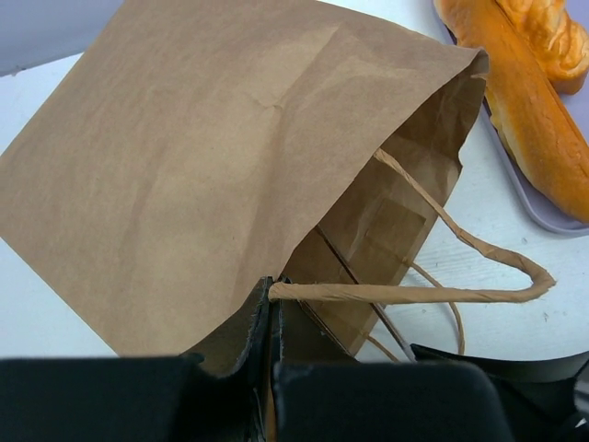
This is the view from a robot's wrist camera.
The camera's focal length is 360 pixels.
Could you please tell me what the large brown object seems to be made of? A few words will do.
Brown paper
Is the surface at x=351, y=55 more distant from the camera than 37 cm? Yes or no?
No.
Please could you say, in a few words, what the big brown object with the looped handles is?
A carrier bag
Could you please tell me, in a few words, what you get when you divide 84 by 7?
Twelve
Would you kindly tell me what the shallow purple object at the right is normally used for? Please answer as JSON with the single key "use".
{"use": "holding or serving items such as food"}
